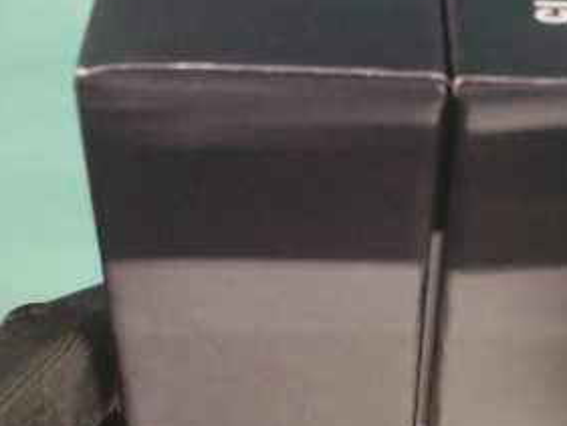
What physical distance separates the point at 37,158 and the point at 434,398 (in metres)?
0.360

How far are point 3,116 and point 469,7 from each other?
14.92 inches

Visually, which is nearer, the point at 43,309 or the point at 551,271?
the point at 551,271

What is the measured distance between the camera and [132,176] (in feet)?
0.331

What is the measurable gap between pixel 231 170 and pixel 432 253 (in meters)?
0.018

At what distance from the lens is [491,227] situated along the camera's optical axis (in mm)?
104

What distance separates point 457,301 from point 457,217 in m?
0.010

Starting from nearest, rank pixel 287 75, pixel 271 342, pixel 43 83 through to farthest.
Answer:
pixel 287 75, pixel 271 342, pixel 43 83

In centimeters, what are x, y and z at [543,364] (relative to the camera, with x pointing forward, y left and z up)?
(11.8, -2.4, -1.4)

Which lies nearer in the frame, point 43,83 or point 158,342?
point 158,342

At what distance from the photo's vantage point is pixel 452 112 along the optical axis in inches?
3.77

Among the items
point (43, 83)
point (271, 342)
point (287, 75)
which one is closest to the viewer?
point (287, 75)

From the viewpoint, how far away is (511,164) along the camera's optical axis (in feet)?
0.326

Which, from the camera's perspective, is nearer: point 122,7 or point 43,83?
point 122,7

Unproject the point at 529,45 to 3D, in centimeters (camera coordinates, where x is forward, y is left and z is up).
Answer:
(9.7, -1.8, 1.3)

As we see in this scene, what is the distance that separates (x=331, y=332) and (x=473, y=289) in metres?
0.013

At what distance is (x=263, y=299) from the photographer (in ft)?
0.362

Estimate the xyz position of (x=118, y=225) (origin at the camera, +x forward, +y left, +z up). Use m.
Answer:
(0.104, 0.013, -0.001)

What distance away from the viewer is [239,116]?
3.80 inches

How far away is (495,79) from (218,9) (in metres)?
0.021

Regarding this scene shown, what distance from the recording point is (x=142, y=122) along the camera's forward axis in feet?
0.319

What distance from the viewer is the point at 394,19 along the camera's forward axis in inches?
3.89

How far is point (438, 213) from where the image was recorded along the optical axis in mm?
103
